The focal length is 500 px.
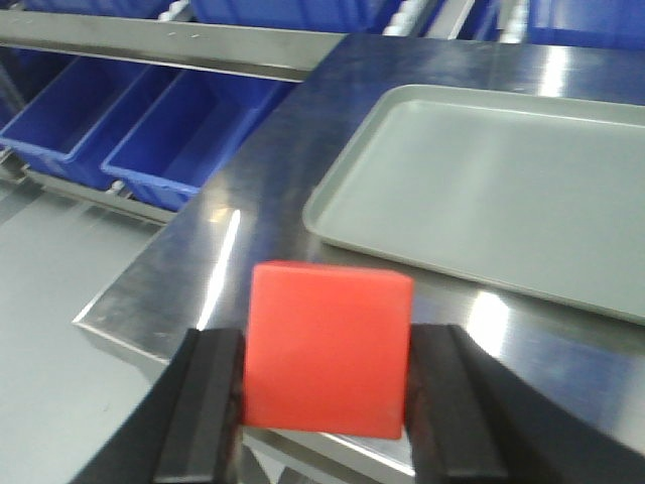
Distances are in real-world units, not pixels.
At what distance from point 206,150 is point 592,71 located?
1057mm

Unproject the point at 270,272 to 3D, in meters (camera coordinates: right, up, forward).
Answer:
(-0.011, -0.010, 0.104)

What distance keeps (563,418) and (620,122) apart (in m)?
0.47

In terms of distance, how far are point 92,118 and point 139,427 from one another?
1696mm

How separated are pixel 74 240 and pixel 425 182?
4.826ft

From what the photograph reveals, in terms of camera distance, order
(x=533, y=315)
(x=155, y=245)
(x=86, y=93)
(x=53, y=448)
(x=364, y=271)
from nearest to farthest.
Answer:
1. (x=364, y=271)
2. (x=533, y=315)
3. (x=155, y=245)
4. (x=53, y=448)
5. (x=86, y=93)

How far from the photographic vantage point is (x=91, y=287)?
4.779 feet

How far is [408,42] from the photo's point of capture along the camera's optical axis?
63.9cm

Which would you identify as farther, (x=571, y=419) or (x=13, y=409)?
(x=13, y=409)

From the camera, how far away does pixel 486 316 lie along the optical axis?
34.5 centimetres

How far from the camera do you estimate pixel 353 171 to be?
48.1 cm

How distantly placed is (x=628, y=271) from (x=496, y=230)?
0.09m

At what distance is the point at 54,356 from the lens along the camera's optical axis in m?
1.32

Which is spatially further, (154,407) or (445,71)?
(445,71)

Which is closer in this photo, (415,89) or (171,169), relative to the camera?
(415,89)

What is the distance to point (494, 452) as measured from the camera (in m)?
0.08

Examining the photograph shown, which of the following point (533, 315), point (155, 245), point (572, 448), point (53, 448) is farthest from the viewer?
point (53, 448)

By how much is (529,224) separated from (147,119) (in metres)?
1.12

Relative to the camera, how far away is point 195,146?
1.41 meters

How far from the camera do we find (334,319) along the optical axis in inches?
4.03

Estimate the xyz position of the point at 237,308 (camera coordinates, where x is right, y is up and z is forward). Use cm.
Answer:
(-6.6, -6.5, 39.0)

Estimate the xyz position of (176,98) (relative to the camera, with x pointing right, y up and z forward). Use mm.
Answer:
(-387, 340, 1337)

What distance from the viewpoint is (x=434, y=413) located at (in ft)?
0.28
